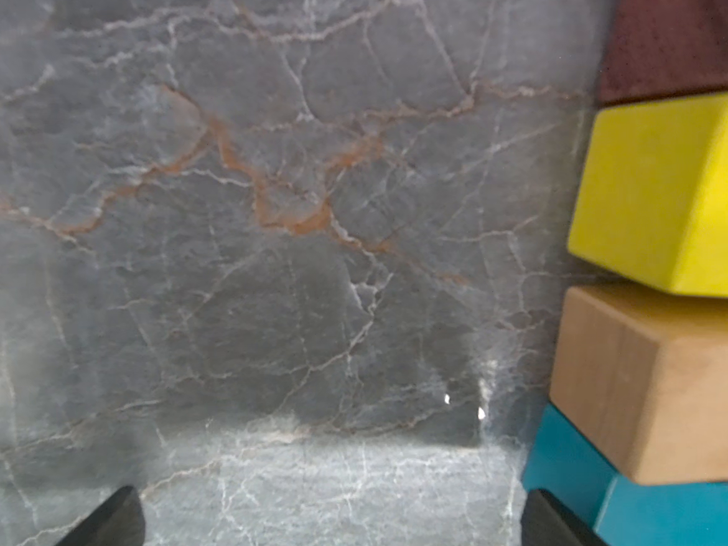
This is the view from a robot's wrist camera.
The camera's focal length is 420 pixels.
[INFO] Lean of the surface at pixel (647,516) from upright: 86 deg
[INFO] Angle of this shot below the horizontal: 71 deg
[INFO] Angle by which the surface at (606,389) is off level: 90 deg
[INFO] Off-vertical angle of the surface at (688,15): 11 deg
